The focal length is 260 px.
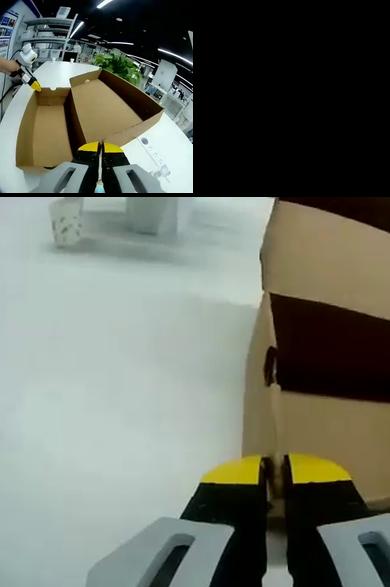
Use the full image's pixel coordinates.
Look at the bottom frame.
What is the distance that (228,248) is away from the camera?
0.413 metres

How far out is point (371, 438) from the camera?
19.7 centimetres

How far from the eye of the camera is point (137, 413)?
0.221 metres

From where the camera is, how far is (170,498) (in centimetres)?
18.2

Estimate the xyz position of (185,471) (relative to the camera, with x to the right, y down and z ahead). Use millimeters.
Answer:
(-10, 60, 195)

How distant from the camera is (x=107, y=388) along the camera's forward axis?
0.232 metres

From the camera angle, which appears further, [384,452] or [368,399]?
[368,399]

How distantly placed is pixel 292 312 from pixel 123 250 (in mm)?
329

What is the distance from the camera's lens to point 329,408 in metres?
0.215

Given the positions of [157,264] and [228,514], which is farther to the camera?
[157,264]

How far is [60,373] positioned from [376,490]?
0.305 m

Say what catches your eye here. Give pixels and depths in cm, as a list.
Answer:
- white desk (51, 378): 23.2 cm
- paper cup (65, 218): 33.9 cm

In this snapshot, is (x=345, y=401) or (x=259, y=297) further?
(x=259, y=297)

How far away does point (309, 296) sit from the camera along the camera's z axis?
0.193 metres

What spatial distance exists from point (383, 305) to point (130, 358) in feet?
0.816

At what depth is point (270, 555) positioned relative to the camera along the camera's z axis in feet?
0.511

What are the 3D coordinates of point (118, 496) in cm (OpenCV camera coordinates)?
(-6.1, 7.8, 18.0)

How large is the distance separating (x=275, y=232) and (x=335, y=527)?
24.3 centimetres
